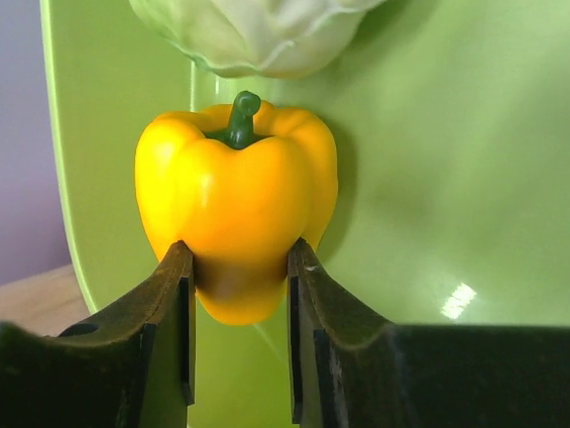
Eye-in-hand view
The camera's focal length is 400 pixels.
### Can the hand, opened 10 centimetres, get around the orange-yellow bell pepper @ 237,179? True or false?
True

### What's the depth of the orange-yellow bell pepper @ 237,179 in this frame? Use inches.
About 4.7 inches

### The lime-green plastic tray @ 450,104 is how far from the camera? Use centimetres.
About 13.6 centimetres

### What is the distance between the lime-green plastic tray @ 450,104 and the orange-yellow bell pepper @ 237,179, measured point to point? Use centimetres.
About 7.9 centimetres

